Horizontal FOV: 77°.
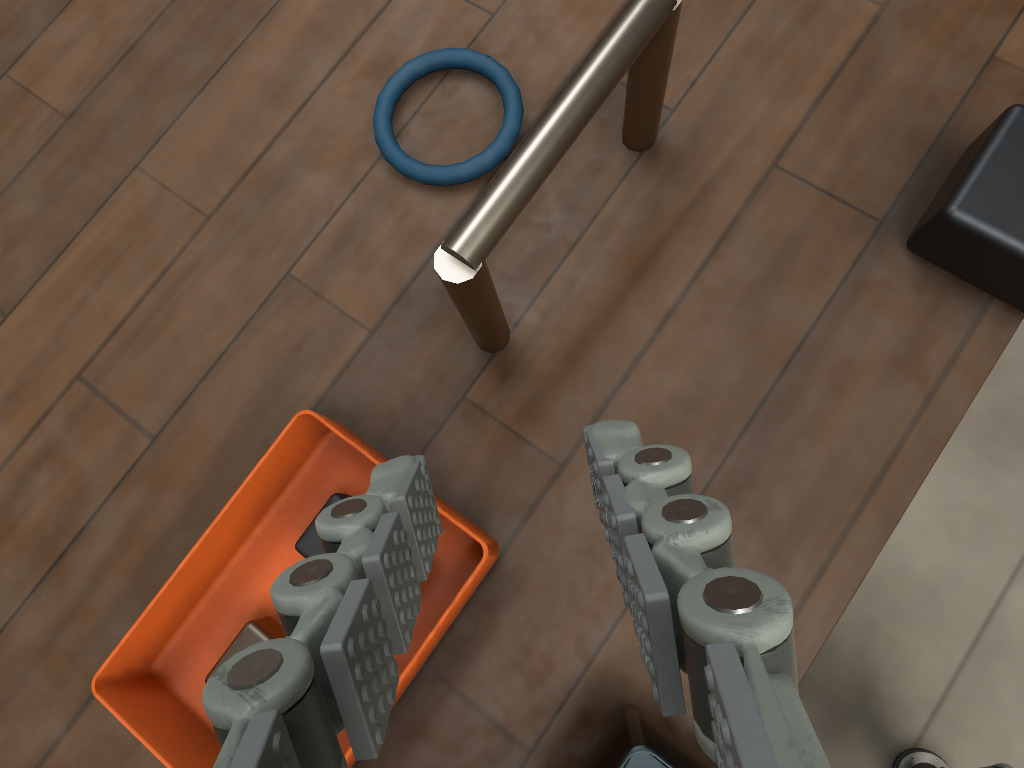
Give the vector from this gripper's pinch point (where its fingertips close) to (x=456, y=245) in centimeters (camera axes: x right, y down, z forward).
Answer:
(-2.9, -10.4, 19.6)

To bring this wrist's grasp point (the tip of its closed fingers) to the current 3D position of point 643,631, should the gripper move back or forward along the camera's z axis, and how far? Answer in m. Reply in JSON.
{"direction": "back", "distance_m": 0.051}

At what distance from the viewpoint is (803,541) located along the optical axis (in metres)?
0.43

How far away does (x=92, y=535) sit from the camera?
487 mm

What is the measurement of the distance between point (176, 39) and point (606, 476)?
65.0 centimetres

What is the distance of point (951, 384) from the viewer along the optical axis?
44.6 cm

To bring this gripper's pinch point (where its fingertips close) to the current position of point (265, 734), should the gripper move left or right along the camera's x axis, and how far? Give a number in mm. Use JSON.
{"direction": "left", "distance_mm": 30}

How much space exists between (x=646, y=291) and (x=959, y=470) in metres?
1.00

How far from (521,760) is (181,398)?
0.36 metres

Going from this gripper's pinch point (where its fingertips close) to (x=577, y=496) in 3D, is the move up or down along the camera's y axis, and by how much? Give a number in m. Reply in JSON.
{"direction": "down", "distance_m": 0.050}

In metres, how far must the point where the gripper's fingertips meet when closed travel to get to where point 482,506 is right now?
0.32

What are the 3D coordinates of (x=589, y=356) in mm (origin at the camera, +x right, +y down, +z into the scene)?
(58, -20, 478)

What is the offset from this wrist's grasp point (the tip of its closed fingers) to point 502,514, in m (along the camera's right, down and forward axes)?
(-0.006, 0.063, 0.312)

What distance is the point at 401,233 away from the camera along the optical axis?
517 mm

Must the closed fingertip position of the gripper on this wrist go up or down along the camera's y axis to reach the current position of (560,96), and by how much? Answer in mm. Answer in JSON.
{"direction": "up", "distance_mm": 190}

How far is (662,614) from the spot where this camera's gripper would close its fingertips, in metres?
0.06

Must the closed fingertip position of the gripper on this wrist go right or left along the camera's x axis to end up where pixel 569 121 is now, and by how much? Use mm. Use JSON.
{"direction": "right", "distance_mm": 32}

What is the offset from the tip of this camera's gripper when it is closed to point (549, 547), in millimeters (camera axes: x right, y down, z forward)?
(27, 84, 303)

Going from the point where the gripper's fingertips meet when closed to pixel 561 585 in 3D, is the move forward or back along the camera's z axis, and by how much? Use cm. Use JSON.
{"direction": "forward", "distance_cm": 29.7}

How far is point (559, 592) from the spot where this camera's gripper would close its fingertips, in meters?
0.32
